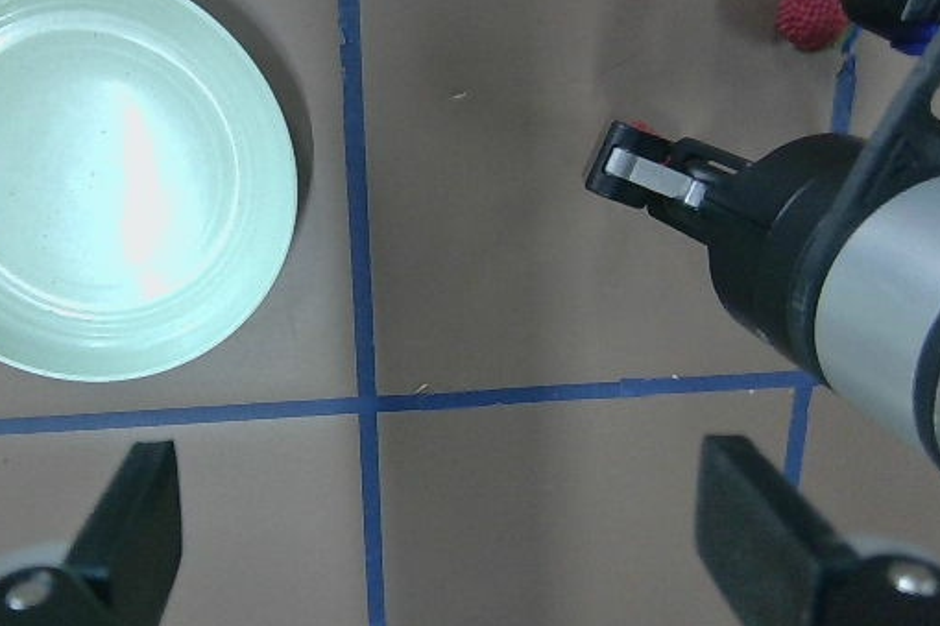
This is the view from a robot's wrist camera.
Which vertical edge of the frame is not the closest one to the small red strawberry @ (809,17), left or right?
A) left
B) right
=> A
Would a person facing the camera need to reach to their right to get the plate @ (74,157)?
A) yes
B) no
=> A
